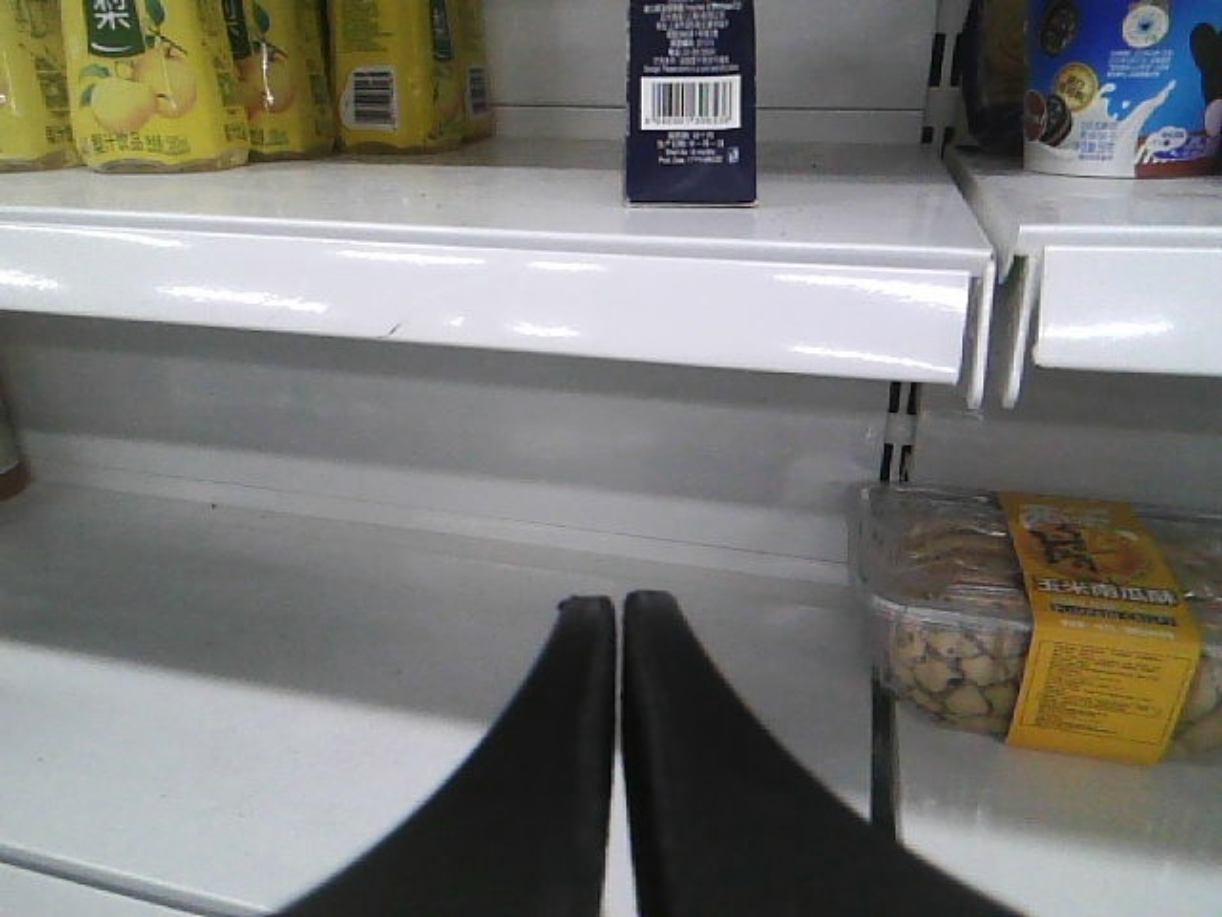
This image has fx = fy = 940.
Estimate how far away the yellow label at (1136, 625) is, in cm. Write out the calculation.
True size ~ 7.3 cm
Opposite edges: (1034, 629), (1196, 624)
Apparent size = sqrt((1196 - 1034)**2 + (629 - 624)**2) = 162 px
Depth = focal length * true size / apparent size = 940 * 7.3 / 162 = 42.4 cm
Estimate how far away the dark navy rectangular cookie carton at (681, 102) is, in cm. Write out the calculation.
True size ~ 3.9 cm
Opposite edges: (629, 102), (755, 102)
Apparent size = 755 - 629 = 126 px
Depth = focal length * true size / apparent size = 940 * 3.9 / 126 = 29.1 cm
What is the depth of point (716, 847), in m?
0.066
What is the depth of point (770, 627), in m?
0.606
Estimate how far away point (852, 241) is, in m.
0.248
